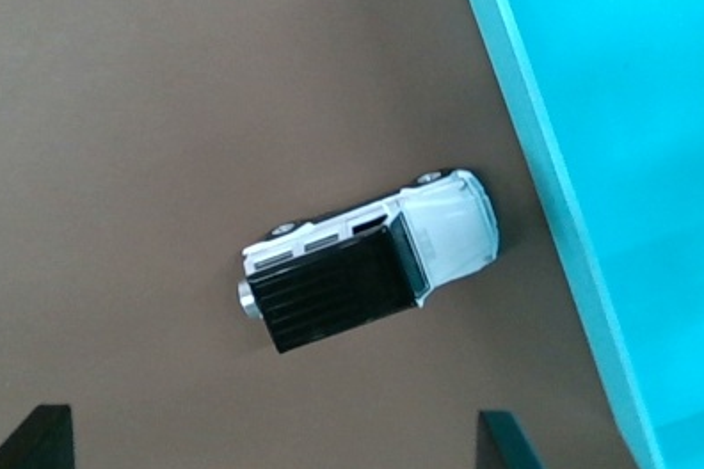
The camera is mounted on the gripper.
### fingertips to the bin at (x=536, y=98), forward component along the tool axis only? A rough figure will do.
0.10 m.

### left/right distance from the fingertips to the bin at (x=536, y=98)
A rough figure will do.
Right 0.09 m.

